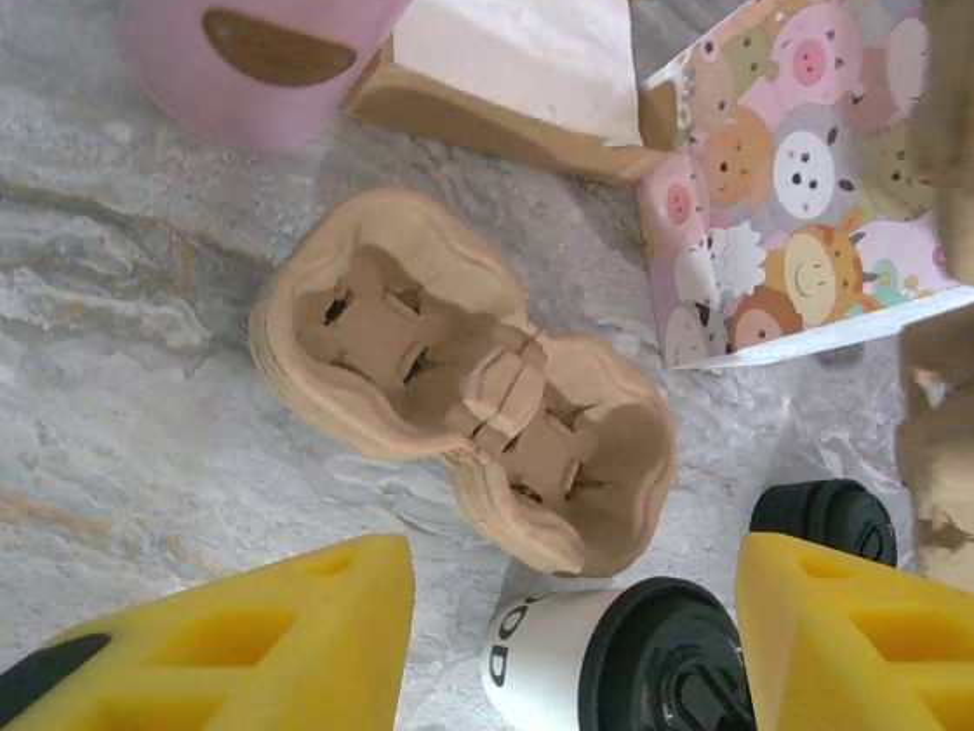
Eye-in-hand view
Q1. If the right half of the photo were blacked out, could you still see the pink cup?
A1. Yes

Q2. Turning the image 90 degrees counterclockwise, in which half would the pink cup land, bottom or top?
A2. Bottom

